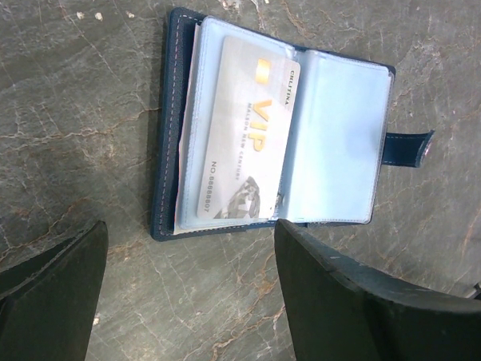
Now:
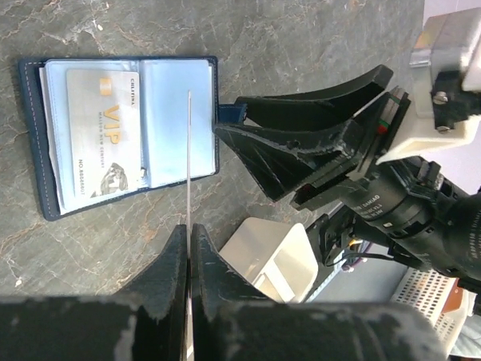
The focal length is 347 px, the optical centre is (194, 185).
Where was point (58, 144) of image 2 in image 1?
[194, 132]
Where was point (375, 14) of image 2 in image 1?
out of view
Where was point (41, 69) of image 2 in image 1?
[196, 26]
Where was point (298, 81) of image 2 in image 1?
[453, 127]
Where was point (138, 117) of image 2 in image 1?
[289, 123]
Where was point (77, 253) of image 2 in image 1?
[176, 295]
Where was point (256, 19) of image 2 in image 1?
[426, 40]
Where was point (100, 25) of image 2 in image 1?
out of view
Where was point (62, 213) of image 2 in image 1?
[175, 233]
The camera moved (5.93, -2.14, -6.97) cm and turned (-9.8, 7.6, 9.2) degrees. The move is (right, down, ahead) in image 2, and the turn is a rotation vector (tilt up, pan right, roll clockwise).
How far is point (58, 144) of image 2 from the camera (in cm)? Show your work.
Same point in image 1: (194, 132)
Lens distortion: small
With the camera's turn undone = (194, 132) rotated by (9.8, -7.6, -9.2) degrees = (133, 73)
Disparity in x = 133 - 58 = 75 px
Pixels from centre = 133 - 194 = -61 px
Depth = (focal length * move right - pixels from centre * move ahead) / disparity = (347 * 5.93 - (-61) * (-6.97)) / 75 = (2057.71 - 425.17) / 75 = 1632.54 / 75 = 21.8 cm
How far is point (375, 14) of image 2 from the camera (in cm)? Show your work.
Same point in image 1: out of view, so can't triangulate
Estimated depth ~ 47.6 cm
